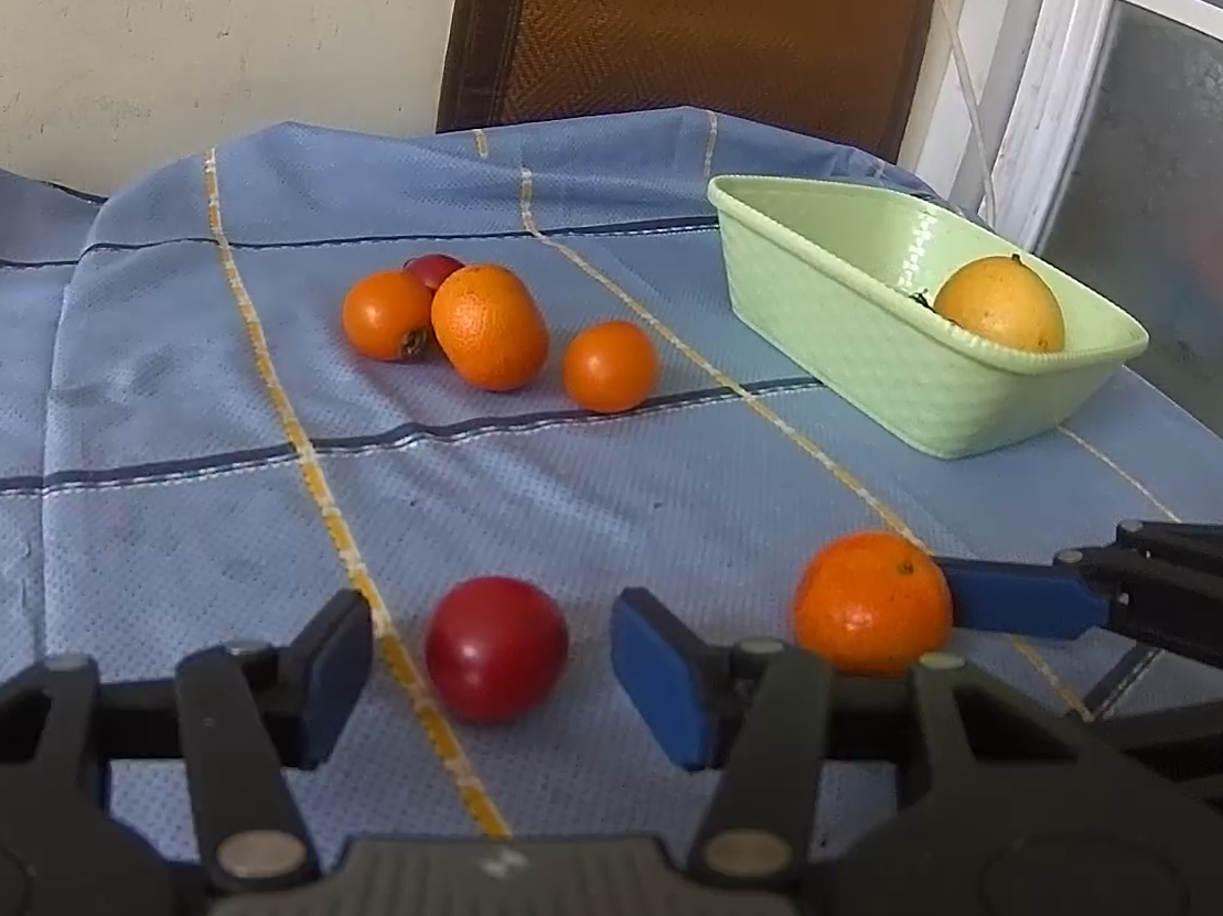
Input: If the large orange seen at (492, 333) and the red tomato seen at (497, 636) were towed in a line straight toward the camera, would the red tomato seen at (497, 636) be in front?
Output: yes
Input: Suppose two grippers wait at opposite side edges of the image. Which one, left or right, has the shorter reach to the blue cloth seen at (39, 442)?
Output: left
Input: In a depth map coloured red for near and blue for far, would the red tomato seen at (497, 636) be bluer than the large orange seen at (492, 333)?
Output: no
